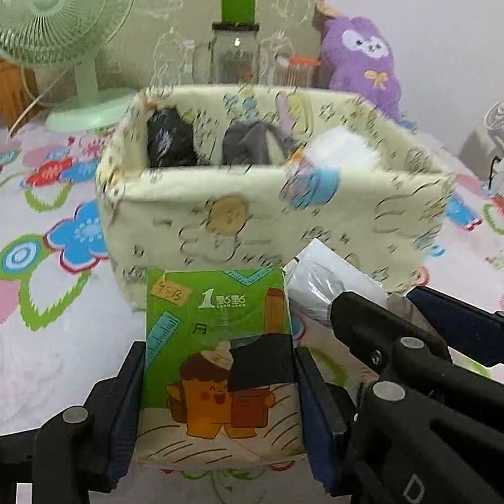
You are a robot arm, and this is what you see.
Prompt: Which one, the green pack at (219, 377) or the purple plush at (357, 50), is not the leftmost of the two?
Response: The purple plush

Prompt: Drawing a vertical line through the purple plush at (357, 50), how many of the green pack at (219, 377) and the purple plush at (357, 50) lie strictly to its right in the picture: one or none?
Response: None

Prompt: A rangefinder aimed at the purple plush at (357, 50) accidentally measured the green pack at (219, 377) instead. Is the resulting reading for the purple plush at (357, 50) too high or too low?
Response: Too low

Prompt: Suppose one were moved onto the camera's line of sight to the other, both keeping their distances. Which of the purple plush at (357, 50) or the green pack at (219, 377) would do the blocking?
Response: The green pack

